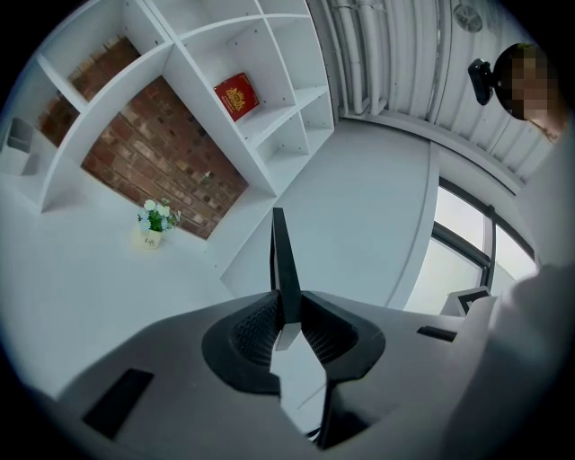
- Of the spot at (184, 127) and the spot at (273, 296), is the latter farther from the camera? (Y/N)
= N
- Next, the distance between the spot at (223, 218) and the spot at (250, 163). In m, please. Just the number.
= 0.400
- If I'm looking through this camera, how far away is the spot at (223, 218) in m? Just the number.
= 0.780
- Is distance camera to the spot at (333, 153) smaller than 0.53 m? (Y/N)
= N
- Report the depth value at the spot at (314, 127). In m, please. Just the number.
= 0.871
